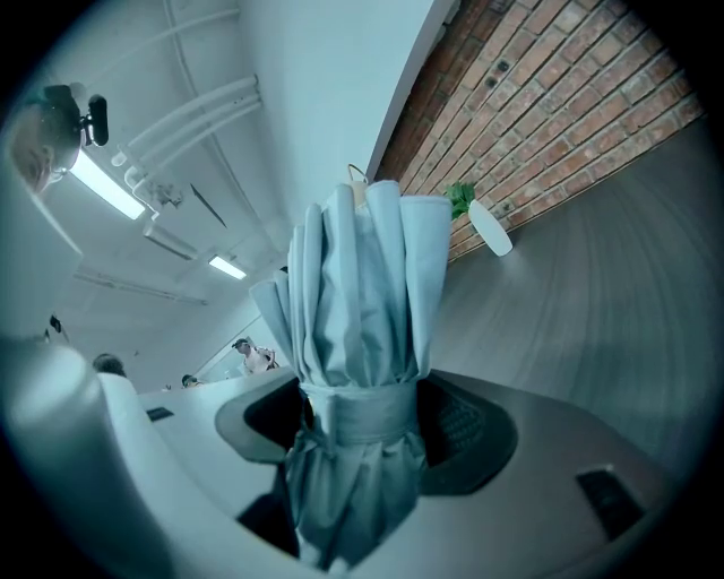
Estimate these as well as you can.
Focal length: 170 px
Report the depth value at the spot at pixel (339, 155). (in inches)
34.9 inches

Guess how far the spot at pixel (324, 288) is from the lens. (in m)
0.071 metres

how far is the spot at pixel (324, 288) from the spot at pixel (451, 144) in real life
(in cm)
83.3 centimetres

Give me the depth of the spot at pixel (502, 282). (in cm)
38.3 centimetres

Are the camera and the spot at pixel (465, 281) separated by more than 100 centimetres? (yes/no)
no

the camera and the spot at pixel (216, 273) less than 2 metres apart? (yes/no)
no

